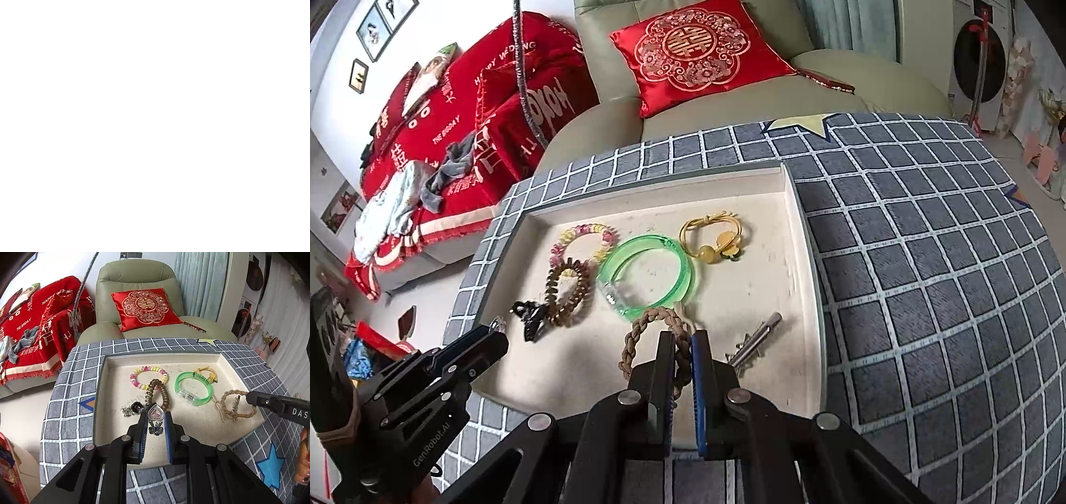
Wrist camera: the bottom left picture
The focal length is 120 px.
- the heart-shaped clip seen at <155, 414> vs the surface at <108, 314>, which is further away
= surface at <108, 314>
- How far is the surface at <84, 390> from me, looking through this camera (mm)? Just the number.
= 208
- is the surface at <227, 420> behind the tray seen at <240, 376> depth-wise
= No
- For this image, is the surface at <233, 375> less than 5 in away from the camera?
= No
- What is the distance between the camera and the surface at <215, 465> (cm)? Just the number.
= 5.4
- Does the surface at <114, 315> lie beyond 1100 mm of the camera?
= No
